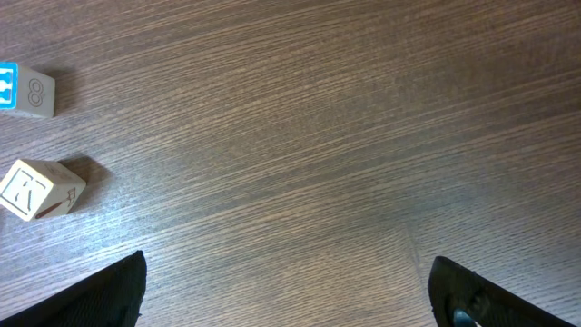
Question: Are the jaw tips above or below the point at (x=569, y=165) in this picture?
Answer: below

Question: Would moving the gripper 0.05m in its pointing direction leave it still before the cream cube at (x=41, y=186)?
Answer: yes

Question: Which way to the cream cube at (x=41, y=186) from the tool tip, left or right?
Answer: left

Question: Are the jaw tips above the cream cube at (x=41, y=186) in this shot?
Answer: no

